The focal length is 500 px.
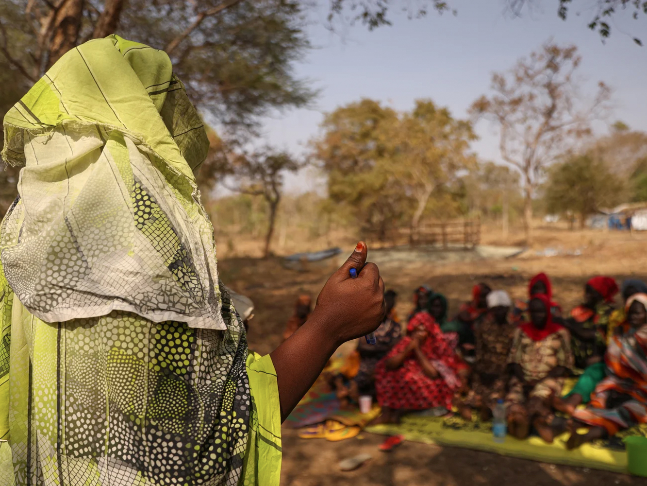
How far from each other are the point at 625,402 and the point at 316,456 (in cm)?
272

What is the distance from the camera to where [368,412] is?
4.98m

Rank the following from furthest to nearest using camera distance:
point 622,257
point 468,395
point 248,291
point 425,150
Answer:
point 425,150
point 622,257
point 248,291
point 468,395

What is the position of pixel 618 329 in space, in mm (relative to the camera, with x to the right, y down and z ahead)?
(2859, 835, 4922)

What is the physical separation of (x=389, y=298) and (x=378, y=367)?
0.77 meters

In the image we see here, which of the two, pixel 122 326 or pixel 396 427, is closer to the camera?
pixel 122 326

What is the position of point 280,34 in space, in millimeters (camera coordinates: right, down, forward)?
(-753, -3660, 8867)

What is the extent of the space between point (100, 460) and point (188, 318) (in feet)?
0.93

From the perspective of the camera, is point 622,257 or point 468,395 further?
point 622,257

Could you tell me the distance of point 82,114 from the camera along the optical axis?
87cm

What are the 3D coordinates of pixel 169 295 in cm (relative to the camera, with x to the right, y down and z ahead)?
(-23, 8, 77)

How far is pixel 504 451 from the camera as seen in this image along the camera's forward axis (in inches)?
159

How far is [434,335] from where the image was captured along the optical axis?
16.7 ft

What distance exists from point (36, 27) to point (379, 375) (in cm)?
742

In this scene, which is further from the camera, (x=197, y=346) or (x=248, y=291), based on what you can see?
(x=248, y=291)

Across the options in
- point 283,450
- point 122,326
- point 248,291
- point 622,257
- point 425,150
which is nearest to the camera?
point 122,326

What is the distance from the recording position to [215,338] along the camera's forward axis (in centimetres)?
83

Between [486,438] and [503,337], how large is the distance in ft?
4.20

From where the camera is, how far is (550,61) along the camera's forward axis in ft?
67.2

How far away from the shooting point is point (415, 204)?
2553 centimetres

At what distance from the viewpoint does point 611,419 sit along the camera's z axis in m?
4.16

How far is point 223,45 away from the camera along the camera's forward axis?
8605mm

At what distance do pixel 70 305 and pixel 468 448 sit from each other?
160 inches
